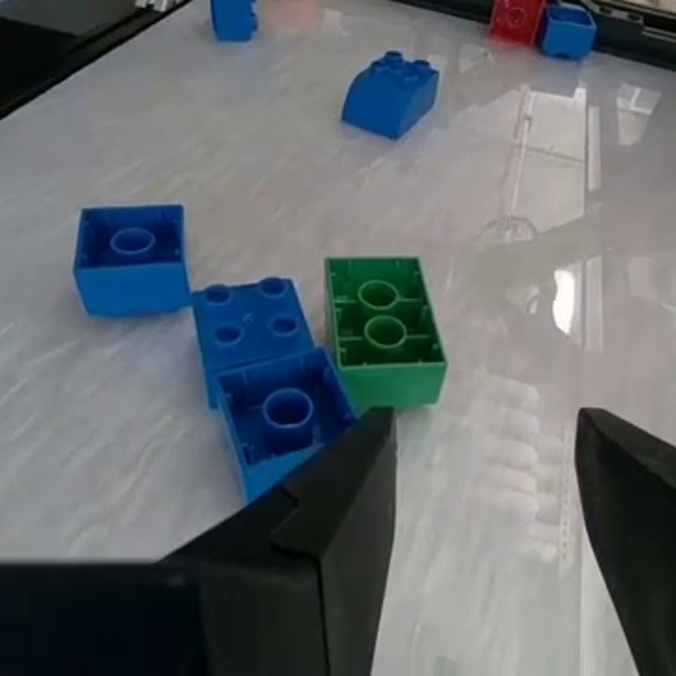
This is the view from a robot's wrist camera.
| the green block seen at (x=382, y=329) side relative to gripper (left/right) | Left |
